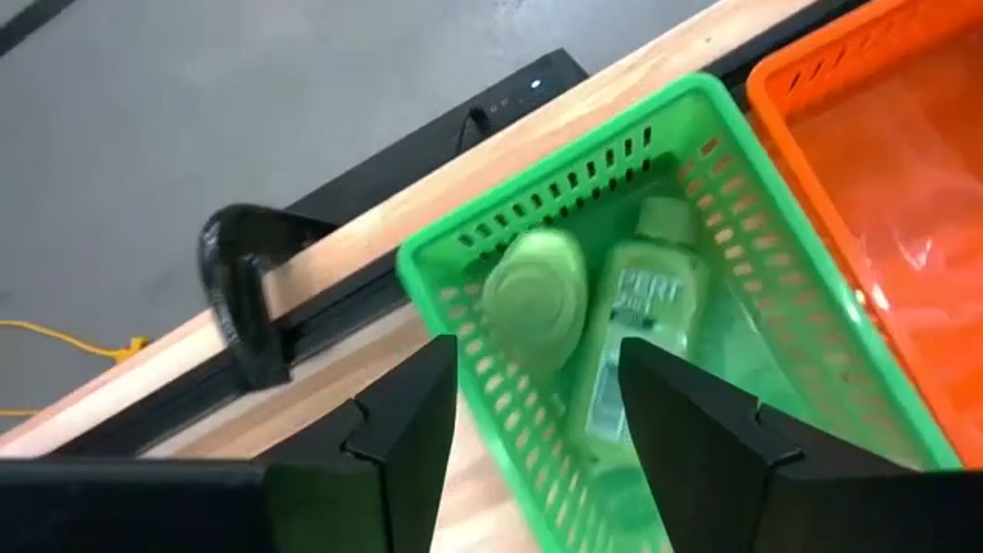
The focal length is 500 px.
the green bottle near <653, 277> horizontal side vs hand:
right
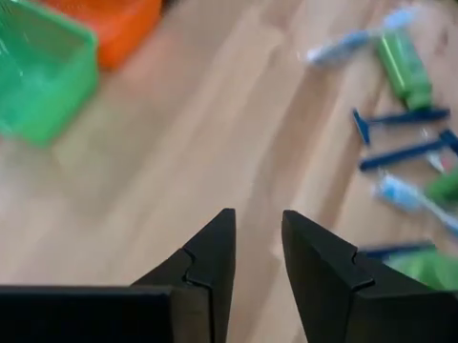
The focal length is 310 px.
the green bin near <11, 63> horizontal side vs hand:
left
